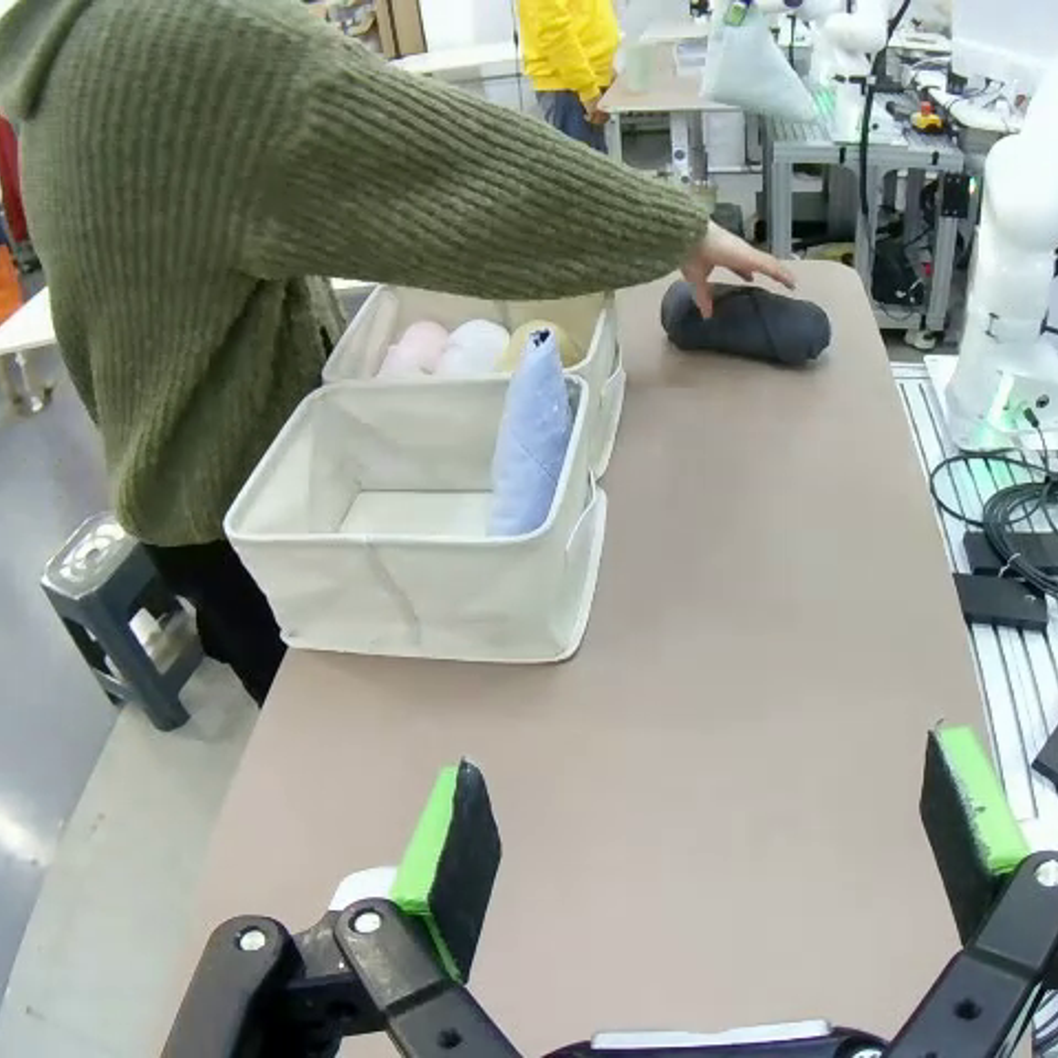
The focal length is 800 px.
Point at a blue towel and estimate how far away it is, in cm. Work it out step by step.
Position in the image: (534, 430)
Edges: (501, 429), (566, 443)
Apparent size = √((566 − 501)² + (443 − 429)²) = 66 px
Actual size ≈ 5.5 cm
Distance from the camera = focal length × actual size ÷ apparent size = 800 × 5.5 ÷ 66 = 66.7 cm
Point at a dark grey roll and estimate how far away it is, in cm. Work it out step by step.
Position in the image: (761, 325)
Edges: (663, 310), (829, 335)
Apparent size = √((829 − 663)² + (335 − 310)²) = 168 px
Actual size ≈ 20.6 cm
Distance from the camera = focal length × actual size ÷ apparent size = 800 × 20.6 ÷ 168 = 98.1 cm
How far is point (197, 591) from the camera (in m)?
0.853
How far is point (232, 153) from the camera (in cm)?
49.8
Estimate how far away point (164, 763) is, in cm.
159.1
